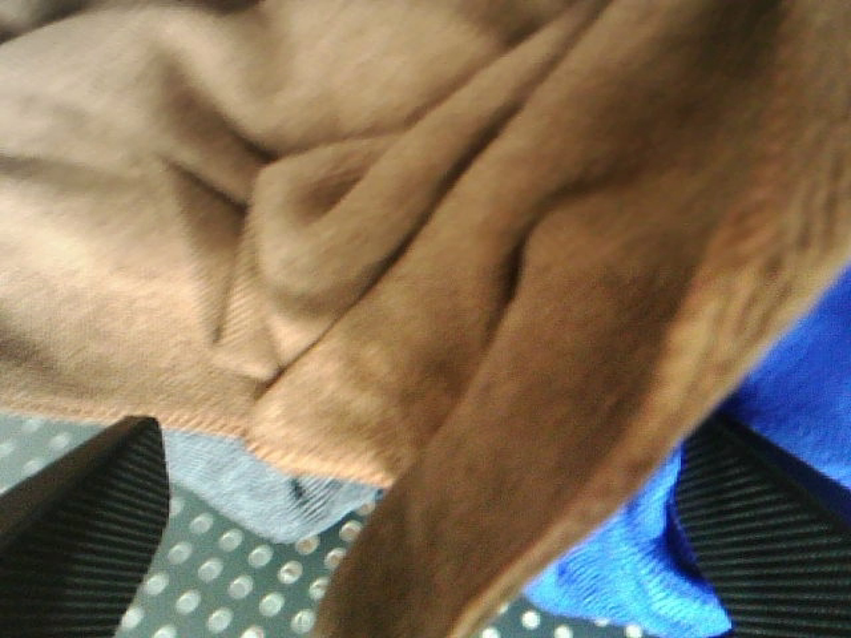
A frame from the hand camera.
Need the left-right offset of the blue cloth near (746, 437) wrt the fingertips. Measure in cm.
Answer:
5.2 cm to the right
